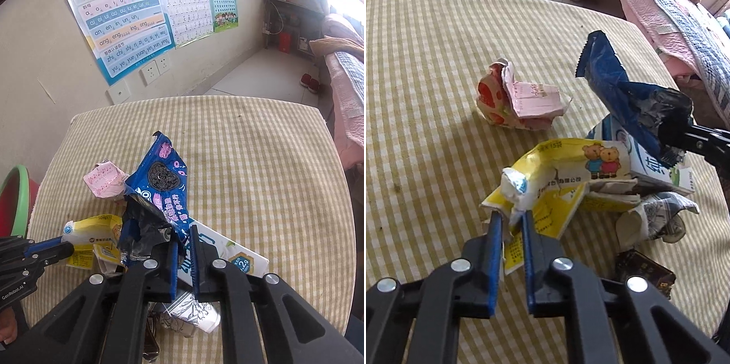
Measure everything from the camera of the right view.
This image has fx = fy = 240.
point [658, 255] or the creased yellow carton at [554, 182] in front ... The creased yellow carton at [554, 182].
Euclidean distance point [444, 108] to the creased yellow carton at [554, 182] ... 103 millimetres.
depth reading for point [444, 108] ... 170 millimetres.
distance from camera to point [580, 157] ... 158 millimetres.
closer to viewer point [483, 54] vs point [709, 217] ... Point [483, 54].
distance camera to point [543, 350] ... 146 millimetres.
camera-to-point [527, 85] distance ... 171 millimetres.
point [543, 350] to point [580, 157] dist ... 142 millimetres.
